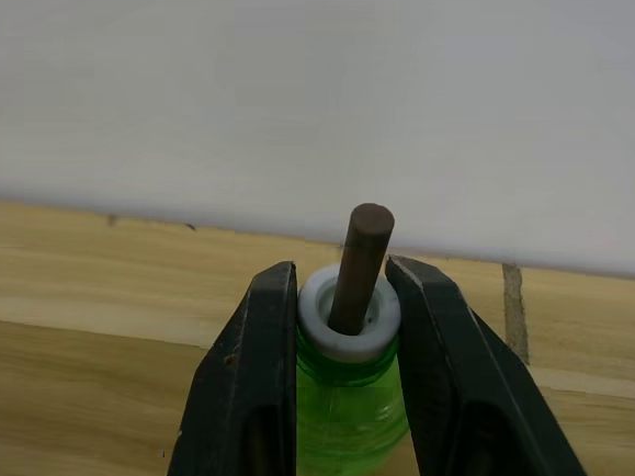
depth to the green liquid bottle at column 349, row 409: 9.0 cm
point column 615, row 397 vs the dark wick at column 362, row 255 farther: Point column 615, row 397
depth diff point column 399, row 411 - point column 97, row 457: -2.7 cm
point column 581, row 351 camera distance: 15.7 cm
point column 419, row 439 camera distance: 7.5 cm
